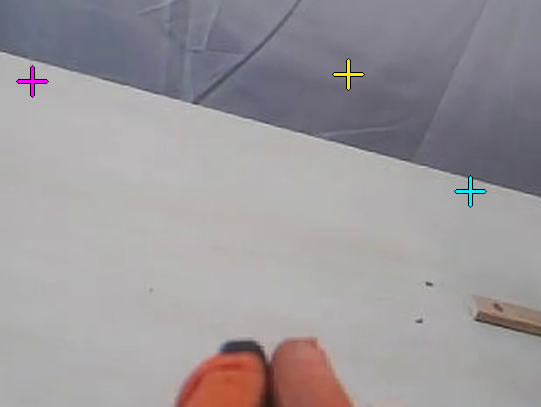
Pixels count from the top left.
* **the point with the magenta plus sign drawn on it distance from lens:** 640 millimeters
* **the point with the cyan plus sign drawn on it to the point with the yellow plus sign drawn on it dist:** 182 millimeters
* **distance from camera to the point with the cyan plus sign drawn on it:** 747 millimeters
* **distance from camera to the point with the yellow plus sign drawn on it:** 847 millimeters
